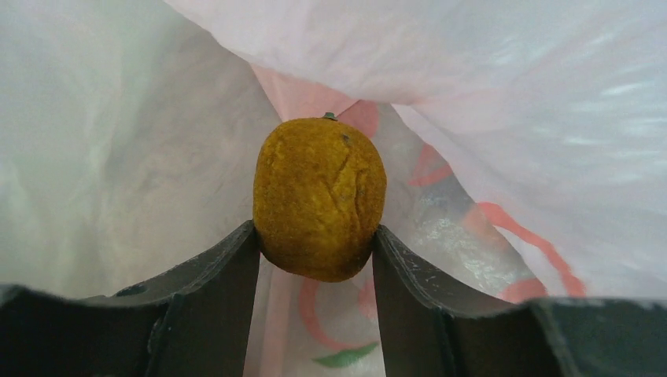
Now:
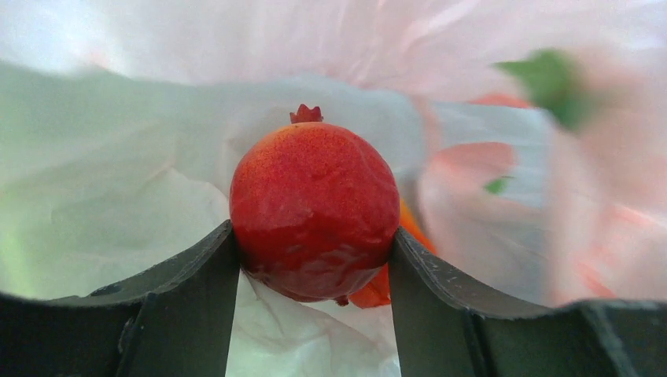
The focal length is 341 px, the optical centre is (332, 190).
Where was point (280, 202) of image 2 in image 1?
moved
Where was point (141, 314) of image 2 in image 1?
on the gripper
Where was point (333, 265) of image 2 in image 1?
moved
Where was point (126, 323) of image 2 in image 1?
on the gripper
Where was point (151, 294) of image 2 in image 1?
on the gripper
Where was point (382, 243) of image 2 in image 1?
moved
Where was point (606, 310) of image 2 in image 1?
on the gripper
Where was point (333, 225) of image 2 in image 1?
moved
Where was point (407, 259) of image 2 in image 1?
on the gripper
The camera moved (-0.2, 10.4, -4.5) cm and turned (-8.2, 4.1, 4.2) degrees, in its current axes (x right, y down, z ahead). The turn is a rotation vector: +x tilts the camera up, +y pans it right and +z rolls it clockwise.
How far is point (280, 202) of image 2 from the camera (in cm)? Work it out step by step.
Match in image 1: it moved, so can't triangulate
Depth by eye ≈ 11.3 cm
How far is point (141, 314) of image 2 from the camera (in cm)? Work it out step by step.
Match in image 1: it moves with the camera, so can't triangulate
Depth by eye ≈ 6.4 cm
